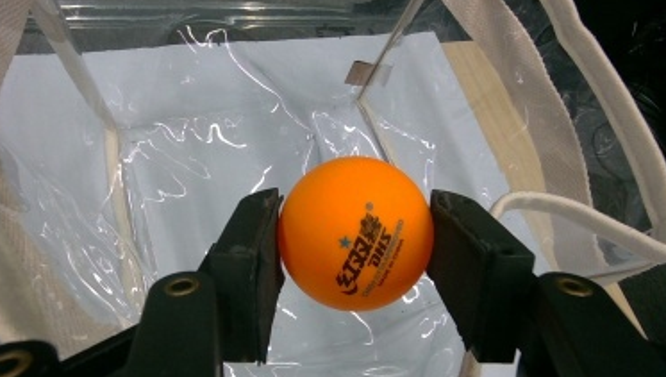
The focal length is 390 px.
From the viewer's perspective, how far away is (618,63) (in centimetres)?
147.0

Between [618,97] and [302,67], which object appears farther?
[302,67]

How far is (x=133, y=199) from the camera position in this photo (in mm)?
280

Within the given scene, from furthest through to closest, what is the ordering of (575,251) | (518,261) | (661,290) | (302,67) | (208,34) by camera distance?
(661,290) > (302,67) > (208,34) > (575,251) > (518,261)

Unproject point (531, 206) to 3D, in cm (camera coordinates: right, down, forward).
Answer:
(6.8, 0.6, 13.4)

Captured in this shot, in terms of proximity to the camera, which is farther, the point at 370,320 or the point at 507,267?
the point at 370,320

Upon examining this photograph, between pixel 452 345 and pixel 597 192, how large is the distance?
18.6cm

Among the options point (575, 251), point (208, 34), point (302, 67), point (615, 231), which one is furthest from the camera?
point (302, 67)

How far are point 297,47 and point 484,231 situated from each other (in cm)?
34.2

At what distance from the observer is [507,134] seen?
41.8 cm

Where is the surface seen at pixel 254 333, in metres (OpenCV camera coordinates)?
(-0.015, 0.027, 0.071)

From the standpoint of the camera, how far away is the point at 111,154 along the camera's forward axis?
28.9 centimetres

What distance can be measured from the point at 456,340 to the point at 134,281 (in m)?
0.247

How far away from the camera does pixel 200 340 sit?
53 millimetres

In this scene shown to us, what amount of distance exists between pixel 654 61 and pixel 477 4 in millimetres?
1769

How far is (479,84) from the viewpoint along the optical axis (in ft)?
1.429

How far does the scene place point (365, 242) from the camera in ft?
0.272

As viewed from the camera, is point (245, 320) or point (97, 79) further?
point (97, 79)

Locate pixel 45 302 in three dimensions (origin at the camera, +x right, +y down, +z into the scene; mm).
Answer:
(-60, 24, 79)

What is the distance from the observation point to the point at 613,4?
1180 mm

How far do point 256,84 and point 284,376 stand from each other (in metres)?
0.230

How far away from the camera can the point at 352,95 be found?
371 millimetres

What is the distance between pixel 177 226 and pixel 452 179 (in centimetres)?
24.9
